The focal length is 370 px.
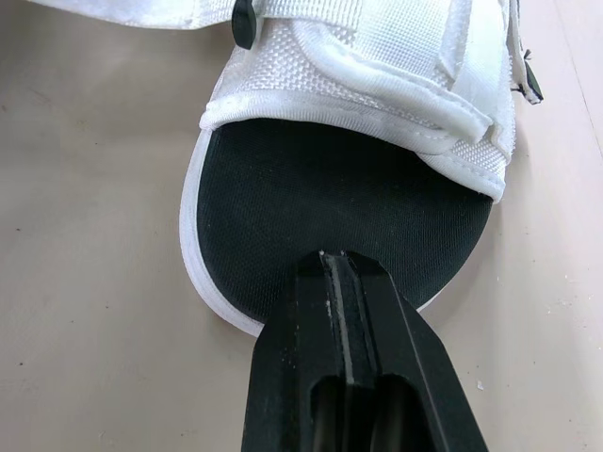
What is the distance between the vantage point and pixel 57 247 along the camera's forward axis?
3.92 inches

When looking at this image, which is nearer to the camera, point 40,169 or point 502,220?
point 40,169

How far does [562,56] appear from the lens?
0.20 m

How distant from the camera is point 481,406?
0.377ft

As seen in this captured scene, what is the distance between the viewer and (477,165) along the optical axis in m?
0.11

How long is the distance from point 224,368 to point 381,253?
5.4cm

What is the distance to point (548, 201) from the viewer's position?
0.15 m

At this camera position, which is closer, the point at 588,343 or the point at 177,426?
the point at 177,426

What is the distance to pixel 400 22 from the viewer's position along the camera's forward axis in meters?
0.09

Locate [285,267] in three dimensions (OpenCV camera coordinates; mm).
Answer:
(-5, 11, 95)

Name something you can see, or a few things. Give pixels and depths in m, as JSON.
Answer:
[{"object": "sandal", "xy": [320, 180], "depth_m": 0.105}]

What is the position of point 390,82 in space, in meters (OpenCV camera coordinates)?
(0.021, -0.034, 0.087)

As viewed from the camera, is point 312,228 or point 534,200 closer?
point 312,228

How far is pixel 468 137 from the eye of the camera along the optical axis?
0.330 ft

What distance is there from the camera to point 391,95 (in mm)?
88

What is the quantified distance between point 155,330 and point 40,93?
0.268 feet

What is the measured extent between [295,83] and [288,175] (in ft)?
0.08
